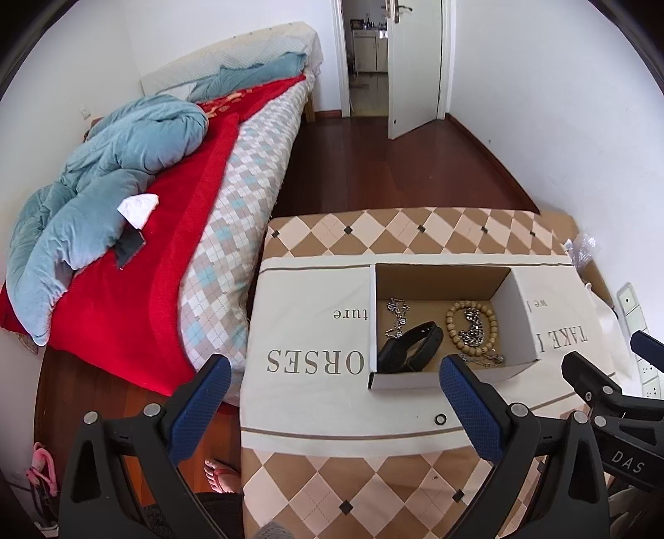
nearer to lens (pixel [285, 66] / pixel [203, 322]) ... Pixel [203, 322].
farthest of pixel [166, 165] and pixel [523, 176] ... Pixel [523, 176].
lens-to-pixel [266, 270] distance ... 37.4 cm.
